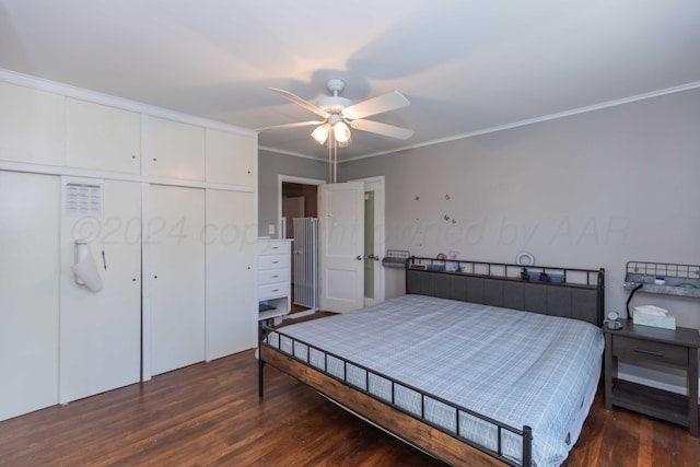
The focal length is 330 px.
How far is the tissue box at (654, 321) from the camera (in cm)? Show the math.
Edges: (632, 319), (676, 322)
True span ≈ 34.1 cm
Span in the image = √((676 − 632)² + (322 − 319)²) = 44 px
Distance from the camera = focal length × true span ÷ span in the image = 330 × 34.1 ÷ 44 = 255.8 cm
